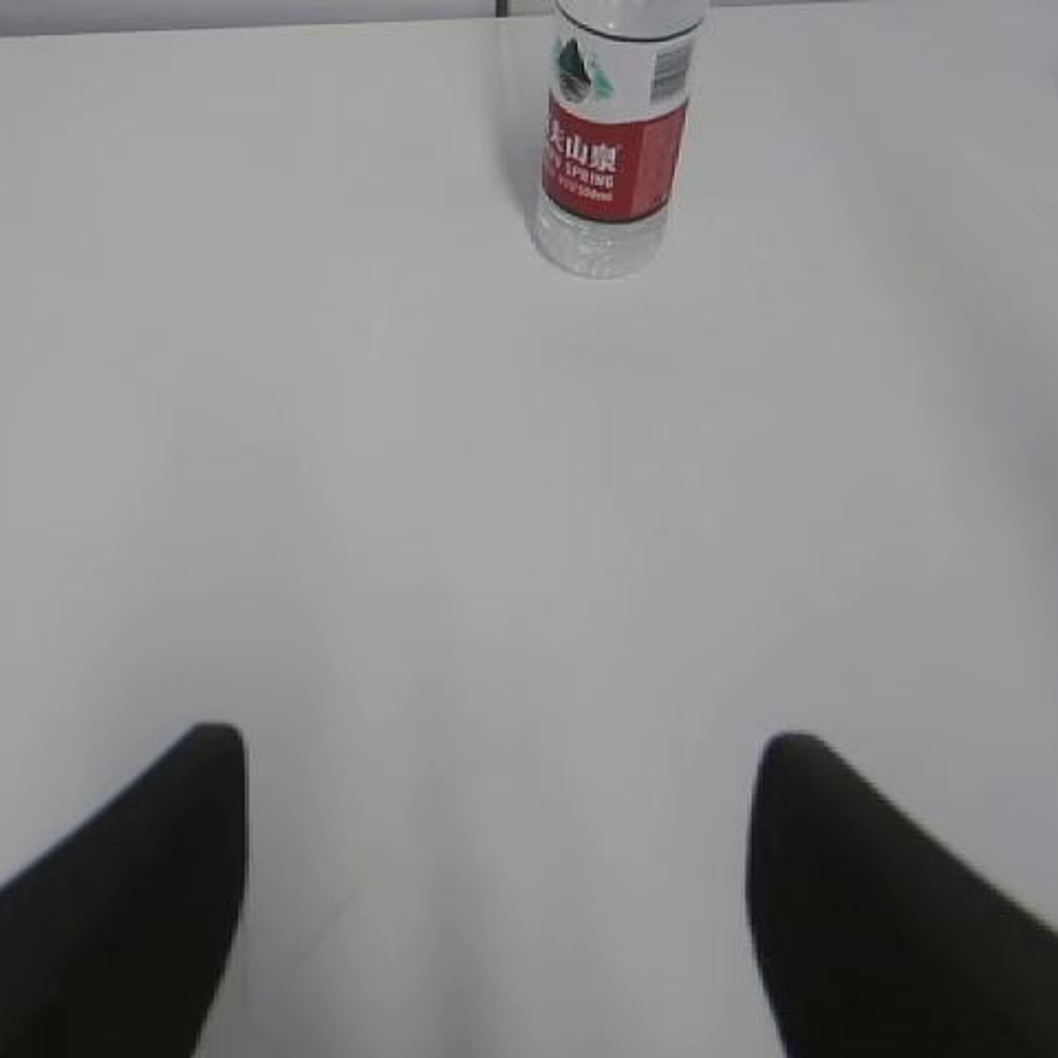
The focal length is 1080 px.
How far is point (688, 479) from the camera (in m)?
0.436
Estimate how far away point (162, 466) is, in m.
0.437
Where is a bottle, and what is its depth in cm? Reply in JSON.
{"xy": [618, 87], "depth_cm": 43.8}
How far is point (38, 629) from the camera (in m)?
0.388
